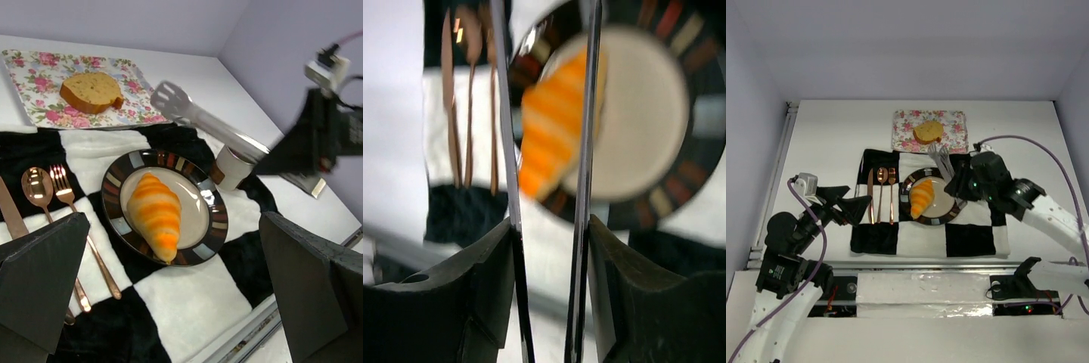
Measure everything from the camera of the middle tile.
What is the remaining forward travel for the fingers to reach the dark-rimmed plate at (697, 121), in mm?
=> 109 millimeters
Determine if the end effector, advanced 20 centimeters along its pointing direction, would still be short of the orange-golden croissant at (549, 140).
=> no
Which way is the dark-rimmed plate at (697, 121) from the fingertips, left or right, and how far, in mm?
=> right by 113 millimeters
